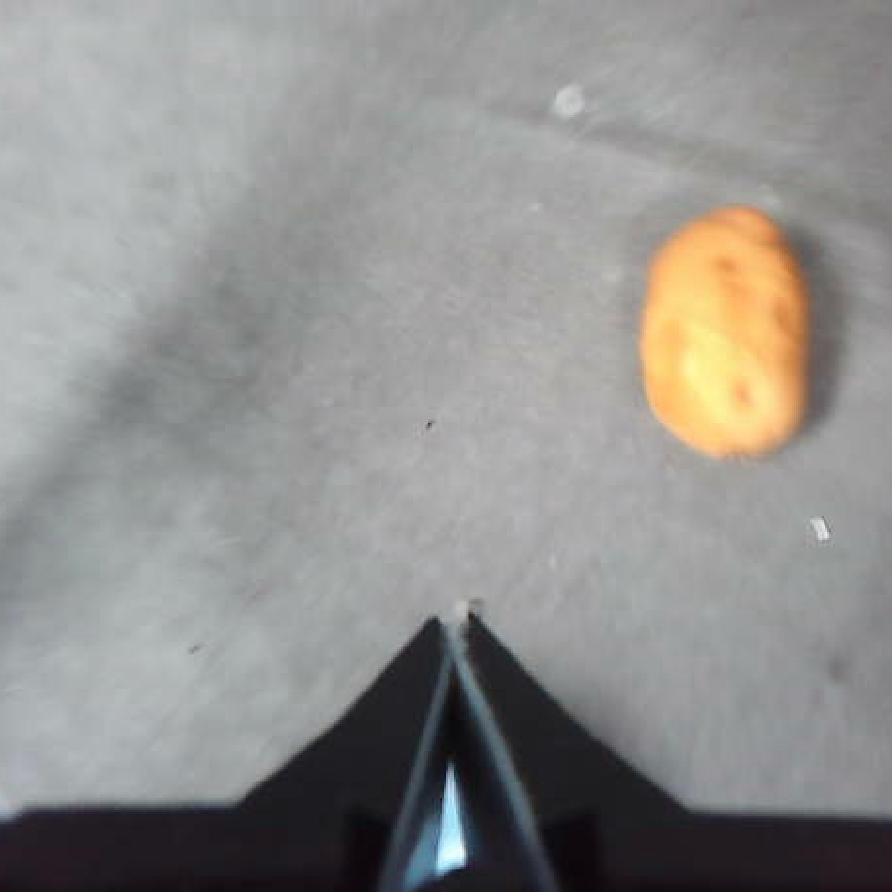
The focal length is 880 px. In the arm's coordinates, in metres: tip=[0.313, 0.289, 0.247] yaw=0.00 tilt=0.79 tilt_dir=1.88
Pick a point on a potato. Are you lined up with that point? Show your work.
Potato: pixel (724, 331)
Spot straight below the gripper: (626, 742)
Gap right in the image ≈ 0.050 m
Gap up in the image ≈ 0.137 m
Image right, in the arm's axes = (cos(yaw), sin(yaw)) = (cos(0.00), sin(0.00)) = (1.000, 0.000)
Image up, in the arm's axes = (-sin(yaw), cos(yaw)) = (0.000, 1.000)
Move = gap right * image right + gap up * image up = 0.050 * (1.000, 0.000) + 0.137 * (0.000, 1.000) = (0.050, 0.137) m
New position = tip + move = (0.313, 0.289) + (0.050, 0.137) = (0.363, 0.426) m
Length of the move = sqrt(0.050^2 + 0.137^2) = 0.146 m
Lined up (within 0.02 m)? 0.146 >= 0.02, so no
